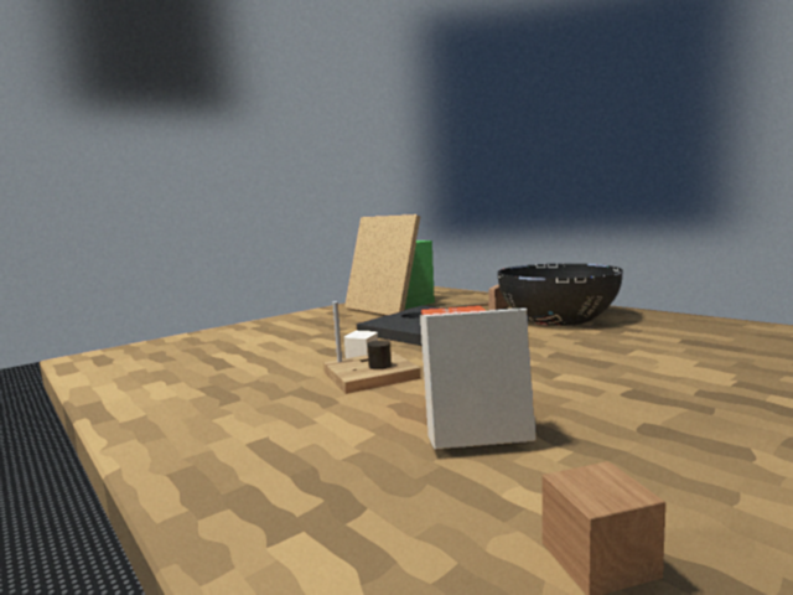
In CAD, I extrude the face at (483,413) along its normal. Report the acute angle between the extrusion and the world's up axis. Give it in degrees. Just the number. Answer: 78
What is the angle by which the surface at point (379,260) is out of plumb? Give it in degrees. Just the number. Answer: 18
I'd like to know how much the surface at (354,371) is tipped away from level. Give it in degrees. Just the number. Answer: 0
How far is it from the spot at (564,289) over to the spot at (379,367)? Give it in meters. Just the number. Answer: 0.24
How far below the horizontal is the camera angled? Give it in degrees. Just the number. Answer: 10
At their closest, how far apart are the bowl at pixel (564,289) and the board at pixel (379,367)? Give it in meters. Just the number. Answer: 0.18
